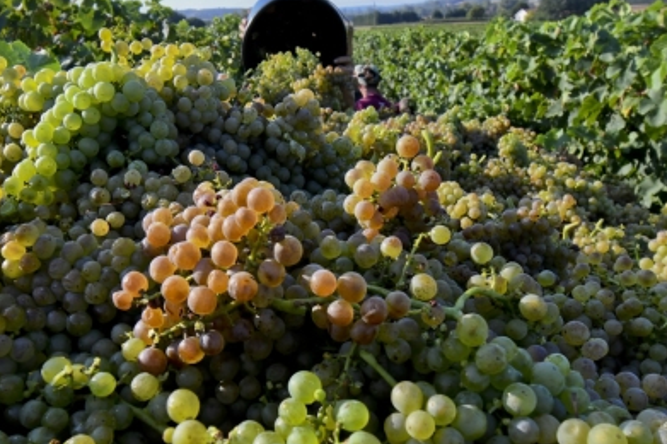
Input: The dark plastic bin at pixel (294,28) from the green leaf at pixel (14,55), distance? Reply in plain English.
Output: The estimated distance from the green leaf at pixel (14,55) to the dark plastic bin at pixel (294,28) is 159 centimeters.
